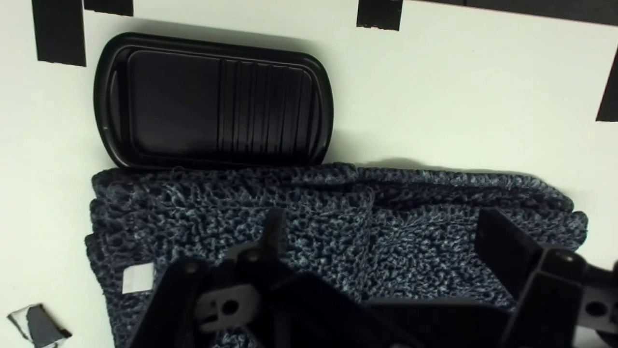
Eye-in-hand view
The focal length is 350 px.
Find the distance between the layered fleece located at 318,232 and the camera.
A. 84 millimetres
B. 183 millimetres
C. 396 millimetres
D. 39 millimetres
-> C. 396 millimetres
From where the camera is, is the surface at 565,264 the more distant one compared to the surface at 253,139?
A. Yes
B. No
-> B. No
What depth would a depth sensor at the camera report for the tray located at 184,102?
A. 420 millimetres
B. 643 millimetres
-> A. 420 millimetres
distance from the tray located at 184,102 to the layered fleece located at 318,232?
A. 151 millimetres
B. 221 millimetres
-> B. 221 millimetres
Find the distance between the surface at 306,168 and the camera.
A. 668 millimetres
B. 417 millimetres
-> B. 417 millimetres
Estimate the true distance between the surface at 601,60 and the surface at 253,139.
A. 100 millimetres
B. 211 millimetres
C. 443 millimetres
D. 933 millimetres
-> C. 443 millimetres
From where this photo was taken, how far away is the surface at 390,207?
A. 214 millimetres
B. 959 millimetres
C. 101 millimetres
D. 453 millimetres
-> D. 453 millimetres
